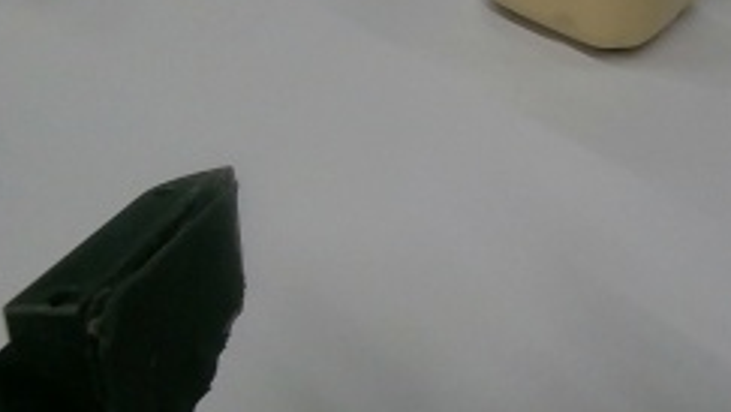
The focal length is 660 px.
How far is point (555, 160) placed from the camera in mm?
222

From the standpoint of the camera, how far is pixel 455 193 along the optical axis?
21.5cm

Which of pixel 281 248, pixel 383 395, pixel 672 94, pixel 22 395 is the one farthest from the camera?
pixel 672 94

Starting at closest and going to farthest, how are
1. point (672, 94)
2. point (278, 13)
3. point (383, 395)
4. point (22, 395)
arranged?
point (22, 395) < point (383, 395) < point (672, 94) < point (278, 13)

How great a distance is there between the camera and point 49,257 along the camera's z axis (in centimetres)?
20.9

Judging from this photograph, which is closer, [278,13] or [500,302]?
[500,302]

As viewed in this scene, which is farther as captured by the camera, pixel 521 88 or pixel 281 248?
pixel 521 88

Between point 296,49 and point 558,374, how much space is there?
0.173 metres

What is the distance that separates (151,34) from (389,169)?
0.134 meters

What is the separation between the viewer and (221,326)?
0.298ft

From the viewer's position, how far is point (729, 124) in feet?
0.749

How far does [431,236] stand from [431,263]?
1.1cm

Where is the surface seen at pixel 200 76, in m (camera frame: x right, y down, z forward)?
(-0.065, -0.052, 0.267)

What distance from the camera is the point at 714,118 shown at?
0.756 ft

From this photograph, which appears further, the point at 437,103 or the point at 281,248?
the point at 437,103

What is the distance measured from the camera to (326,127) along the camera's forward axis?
0.241 metres

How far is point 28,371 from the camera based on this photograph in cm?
6.9

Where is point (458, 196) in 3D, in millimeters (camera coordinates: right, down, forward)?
(31, -3, 214)

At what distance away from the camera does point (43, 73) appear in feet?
0.899

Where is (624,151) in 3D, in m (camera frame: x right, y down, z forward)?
(0.092, -0.019, 0.222)

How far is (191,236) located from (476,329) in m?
0.114

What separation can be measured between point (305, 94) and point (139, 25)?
92 mm

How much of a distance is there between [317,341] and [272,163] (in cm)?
7.3
